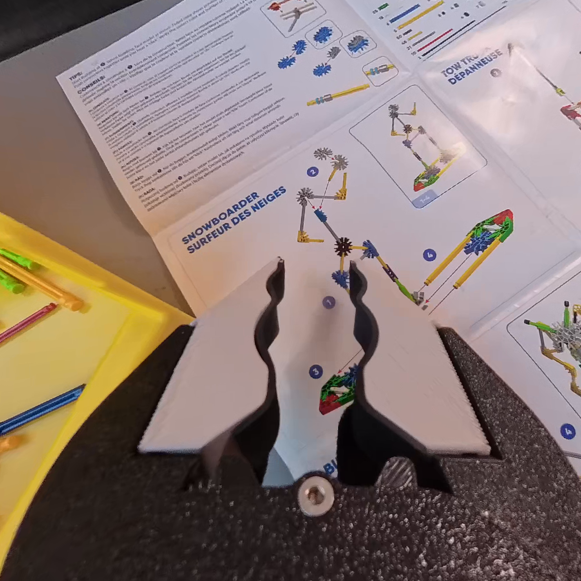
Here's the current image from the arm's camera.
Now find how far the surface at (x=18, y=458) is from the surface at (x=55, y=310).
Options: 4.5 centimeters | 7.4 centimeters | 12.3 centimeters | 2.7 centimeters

7.4 centimeters

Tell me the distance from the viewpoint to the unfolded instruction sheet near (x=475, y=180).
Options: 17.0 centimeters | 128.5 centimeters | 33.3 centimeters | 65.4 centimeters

17.0 centimeters

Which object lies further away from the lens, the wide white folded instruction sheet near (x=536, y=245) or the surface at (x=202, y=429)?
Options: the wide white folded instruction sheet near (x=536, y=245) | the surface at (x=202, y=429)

the wide white folded instruction sheet near (x=536, y=245)

